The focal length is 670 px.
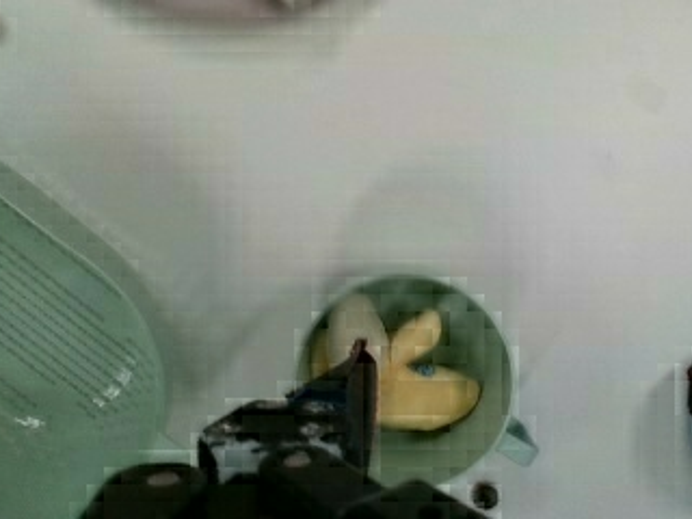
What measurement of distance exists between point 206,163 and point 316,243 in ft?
0.272

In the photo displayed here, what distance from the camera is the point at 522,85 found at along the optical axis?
15.49 inches

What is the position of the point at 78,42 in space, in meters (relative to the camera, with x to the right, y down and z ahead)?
(-0.162, -0.132, 0.420)

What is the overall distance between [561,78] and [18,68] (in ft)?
1.084

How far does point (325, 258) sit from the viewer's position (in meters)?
0.406

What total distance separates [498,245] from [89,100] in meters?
0.263

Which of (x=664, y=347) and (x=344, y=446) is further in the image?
(x=664, y=347)

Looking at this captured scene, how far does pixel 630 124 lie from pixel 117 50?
312 millimetres

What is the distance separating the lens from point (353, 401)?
0.127 m

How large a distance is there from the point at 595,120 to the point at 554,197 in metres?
0.053

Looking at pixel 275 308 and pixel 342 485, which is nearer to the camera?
pixel 342 485

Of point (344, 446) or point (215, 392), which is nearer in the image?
point (344, 446)

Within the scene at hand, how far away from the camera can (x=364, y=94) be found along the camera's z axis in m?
0.405

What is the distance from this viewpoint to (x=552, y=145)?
0.391 metres

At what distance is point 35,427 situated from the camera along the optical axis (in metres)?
0.405

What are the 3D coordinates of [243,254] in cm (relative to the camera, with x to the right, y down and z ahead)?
(-6.2, -0.3, 41.1)

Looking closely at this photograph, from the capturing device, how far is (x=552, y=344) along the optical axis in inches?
15.30

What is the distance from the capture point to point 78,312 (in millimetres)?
402

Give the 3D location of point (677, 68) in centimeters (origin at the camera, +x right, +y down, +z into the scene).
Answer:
(19.8, -11.4, 38.4)

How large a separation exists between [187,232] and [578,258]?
0.776 feet

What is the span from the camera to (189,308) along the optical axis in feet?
1.359
